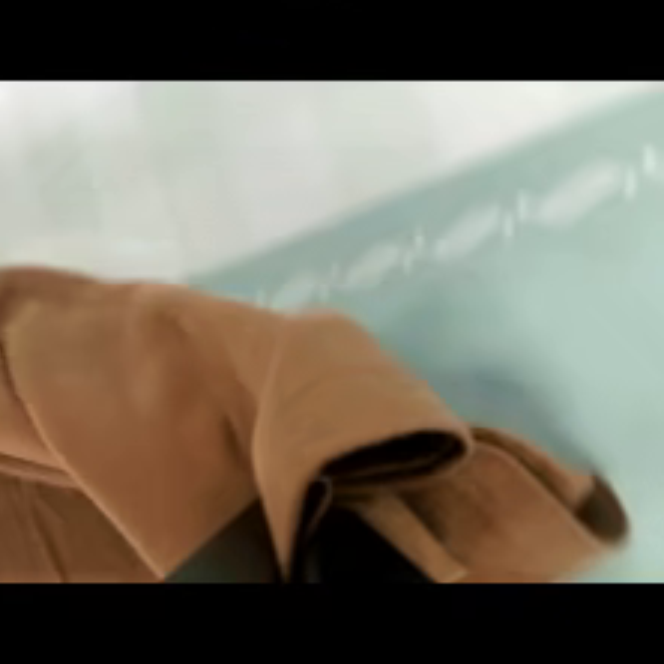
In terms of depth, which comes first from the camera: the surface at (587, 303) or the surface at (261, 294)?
surface at (587, 303)
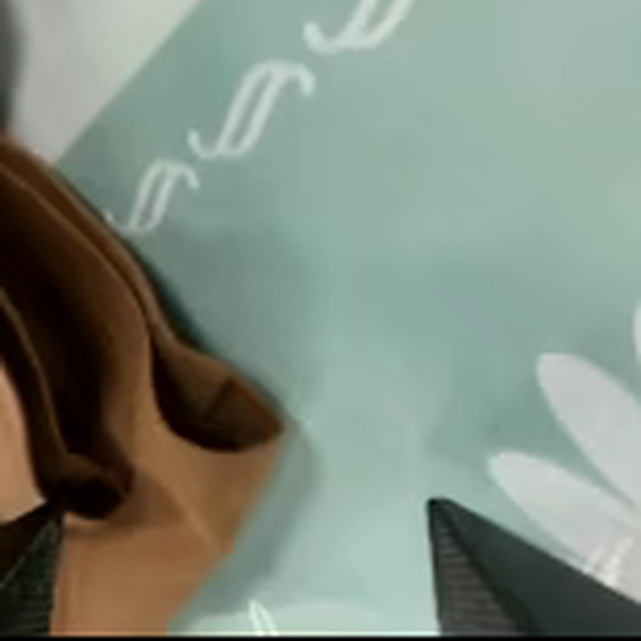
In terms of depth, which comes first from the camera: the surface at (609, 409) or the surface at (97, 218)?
surface at (609, 409)
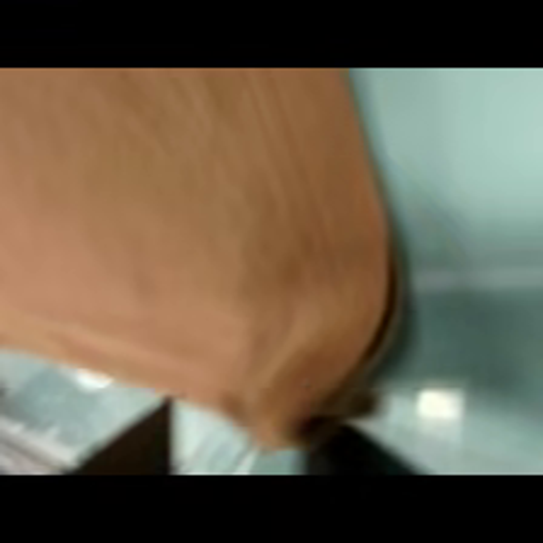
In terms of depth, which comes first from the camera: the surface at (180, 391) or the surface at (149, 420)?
surface at (149, 420)
